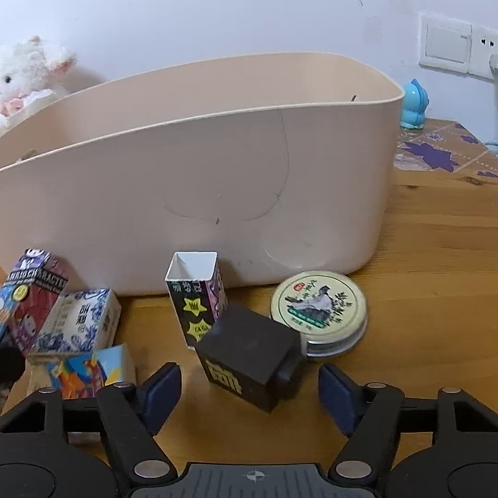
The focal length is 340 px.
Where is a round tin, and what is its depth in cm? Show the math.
Pixel: (322, 304)
Edges: (291, 277), (354, 345)
Apparent size = sqrt((354 - 291)^2 + (345 - 277)^2) = 93 px
Real size ≈ 5.2 cm
Depth = focal length * real size / apparent size = 340 * 5.2 / 93 = 19.0 cm
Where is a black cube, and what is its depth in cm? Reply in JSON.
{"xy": [249, 354], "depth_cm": 14.9}
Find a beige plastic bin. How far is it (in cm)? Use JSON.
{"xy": [256, 160], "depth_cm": 14.5}
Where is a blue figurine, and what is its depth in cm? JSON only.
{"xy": [416, 98], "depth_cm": 36.6}
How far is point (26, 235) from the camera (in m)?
0.168
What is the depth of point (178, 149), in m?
0.136
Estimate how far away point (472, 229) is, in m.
0.244
